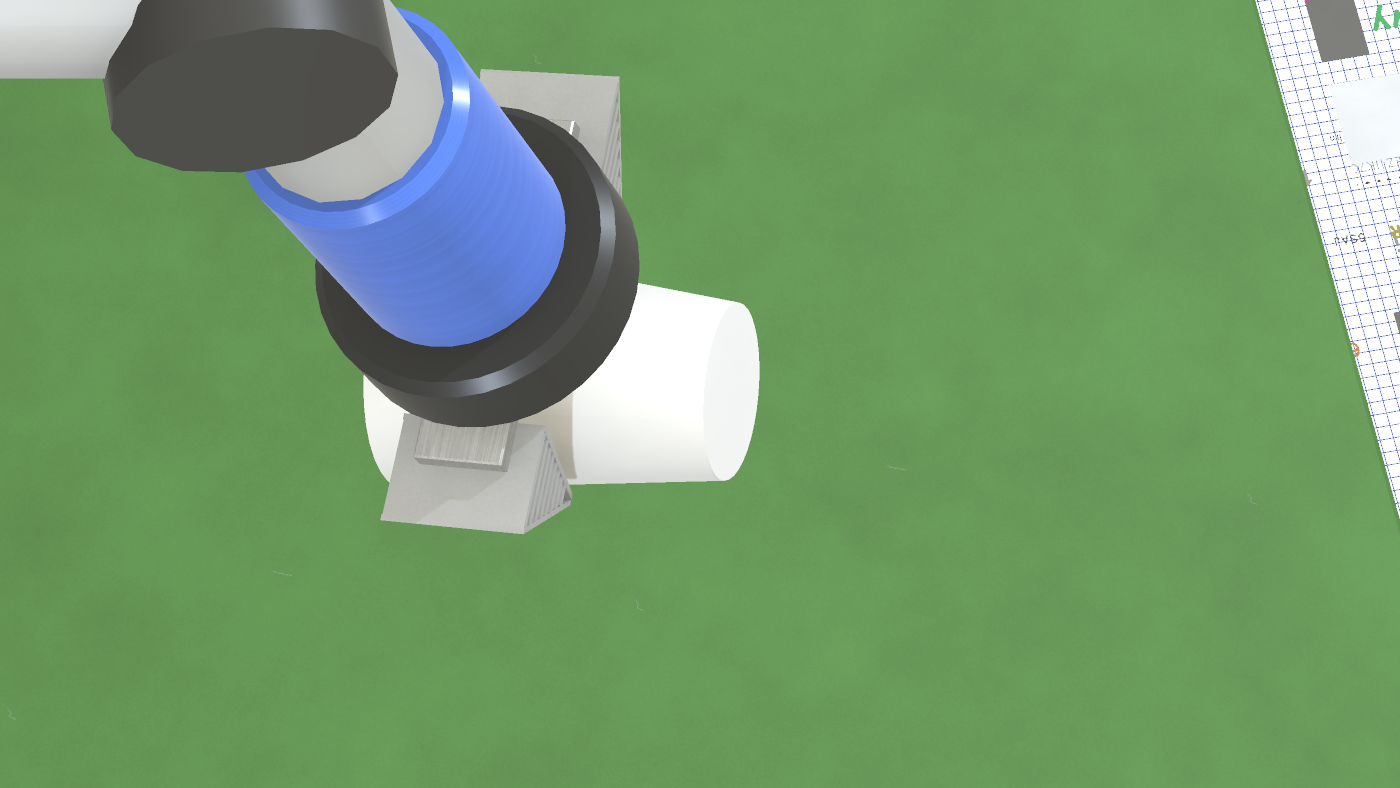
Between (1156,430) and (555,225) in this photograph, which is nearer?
(555,225)

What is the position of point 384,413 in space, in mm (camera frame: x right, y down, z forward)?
(-84, 5, 961)

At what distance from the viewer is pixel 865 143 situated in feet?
4.290

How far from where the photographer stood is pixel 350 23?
735 mm

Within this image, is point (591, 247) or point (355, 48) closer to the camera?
point (355, 48)

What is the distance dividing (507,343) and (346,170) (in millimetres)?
93

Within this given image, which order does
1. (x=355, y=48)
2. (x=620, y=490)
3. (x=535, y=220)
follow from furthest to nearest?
(x=620, y=490) → (x=535, y=220) → (x=355, y=48)

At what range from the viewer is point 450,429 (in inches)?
35.71

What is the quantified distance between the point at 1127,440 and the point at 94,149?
1.266ft

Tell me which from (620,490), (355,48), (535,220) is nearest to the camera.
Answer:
(355,48)

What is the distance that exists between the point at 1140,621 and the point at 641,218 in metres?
0.230

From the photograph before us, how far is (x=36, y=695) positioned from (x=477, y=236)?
443 millimetres

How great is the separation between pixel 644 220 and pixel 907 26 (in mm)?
124

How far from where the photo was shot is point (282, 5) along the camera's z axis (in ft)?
2.383

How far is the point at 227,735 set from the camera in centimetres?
122.0

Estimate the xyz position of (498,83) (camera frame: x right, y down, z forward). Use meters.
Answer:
(-0.053, -0.081, 0.947)

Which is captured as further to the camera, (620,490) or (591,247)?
(620,490)

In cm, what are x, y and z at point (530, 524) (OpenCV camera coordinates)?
(-4.2, 3.3, 90.5)

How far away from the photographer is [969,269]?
4.224ft

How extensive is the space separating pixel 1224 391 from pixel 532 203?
0.467 meters

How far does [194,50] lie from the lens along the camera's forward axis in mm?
725

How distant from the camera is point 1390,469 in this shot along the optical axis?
213.9cm

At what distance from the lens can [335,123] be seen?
2.509 feet
